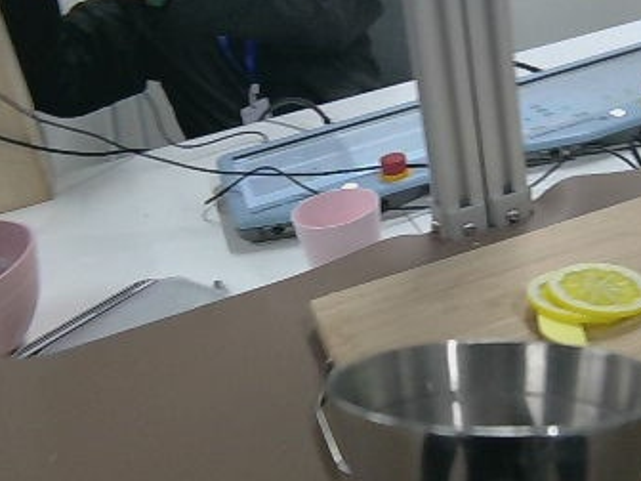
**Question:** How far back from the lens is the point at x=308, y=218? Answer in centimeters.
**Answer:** The range from the camera to the point at x=308, y=218 is 77.8 centimeters.

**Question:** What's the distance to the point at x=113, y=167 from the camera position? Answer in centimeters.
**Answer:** The point at x=113, y=167 has a depth from the camera of 125.2 centimeters.

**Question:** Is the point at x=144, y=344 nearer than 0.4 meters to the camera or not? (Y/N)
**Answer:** N

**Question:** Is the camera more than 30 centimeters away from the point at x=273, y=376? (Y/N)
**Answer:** Y

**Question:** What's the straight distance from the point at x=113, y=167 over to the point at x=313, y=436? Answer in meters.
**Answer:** The actual distance between the point at x=113, y=167 and the point at x=313, y=436 is close to 0.860 meters.

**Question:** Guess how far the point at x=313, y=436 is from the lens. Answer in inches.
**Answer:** From where the picture was taken, the point at x=313, y=436 is about 18.2 inches away.

